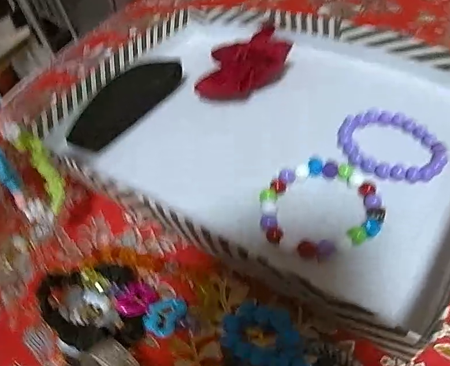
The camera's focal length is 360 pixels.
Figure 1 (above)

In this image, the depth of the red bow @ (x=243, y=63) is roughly 11.0 inches.
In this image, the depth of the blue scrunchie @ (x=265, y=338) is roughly 5.9 inches.
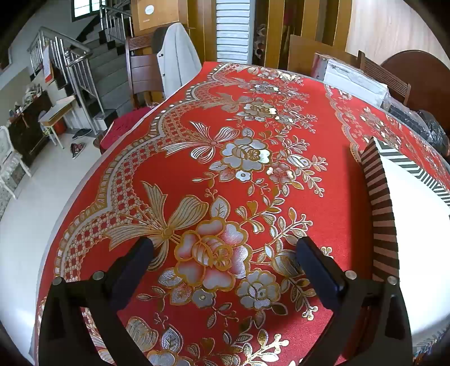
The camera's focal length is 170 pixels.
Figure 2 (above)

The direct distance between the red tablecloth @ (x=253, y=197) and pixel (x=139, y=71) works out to 42.5 inches.
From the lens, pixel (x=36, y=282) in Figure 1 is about 8.5 inches away.
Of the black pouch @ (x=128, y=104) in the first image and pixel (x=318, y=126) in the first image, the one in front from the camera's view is pixel (x=318, y=126) in the first image.
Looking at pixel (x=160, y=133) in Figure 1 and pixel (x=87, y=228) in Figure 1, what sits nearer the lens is pixel (x=87, y=228) in Figure 1.
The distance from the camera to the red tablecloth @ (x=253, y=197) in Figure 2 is 5.4 inches.
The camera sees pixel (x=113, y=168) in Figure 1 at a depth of 10.4 inches.
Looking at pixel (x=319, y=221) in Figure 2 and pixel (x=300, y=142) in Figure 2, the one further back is pixel (x=300, y=142) in Figure 2.
